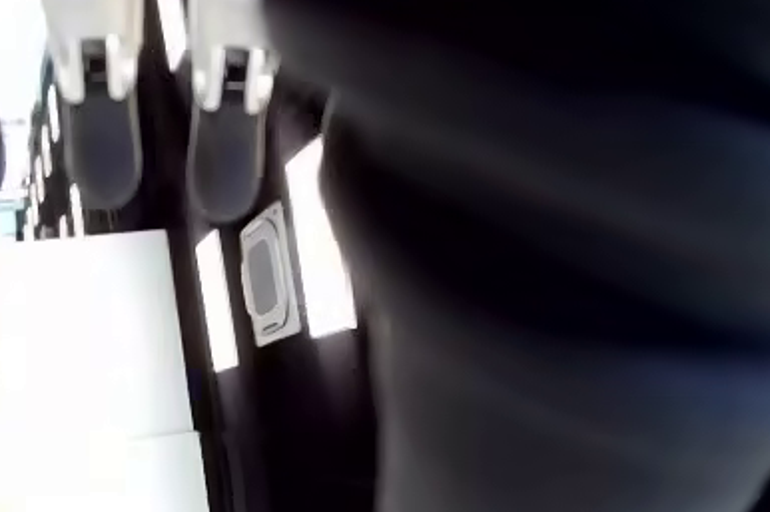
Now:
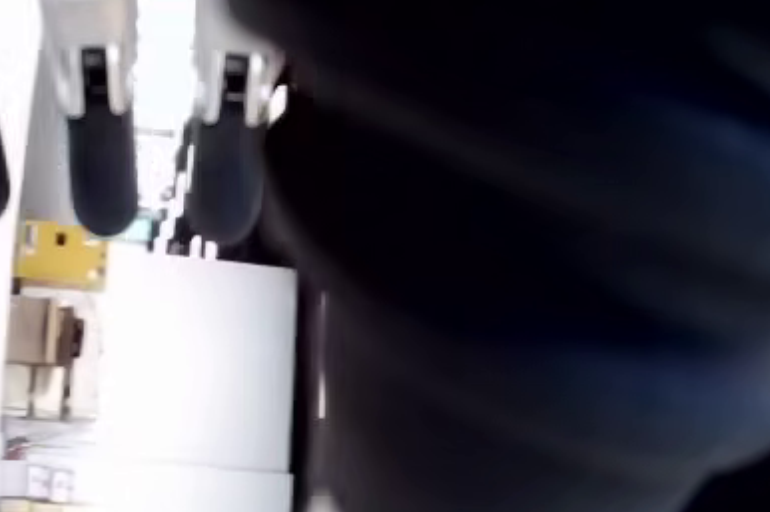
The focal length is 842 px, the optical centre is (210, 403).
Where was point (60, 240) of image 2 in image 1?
out of view
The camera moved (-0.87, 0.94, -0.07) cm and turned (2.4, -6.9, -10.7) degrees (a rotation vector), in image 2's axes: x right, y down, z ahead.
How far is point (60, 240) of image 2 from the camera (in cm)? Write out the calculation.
In image 1: out of view, so can't triangulate
Depth ≈ 603.6 cm
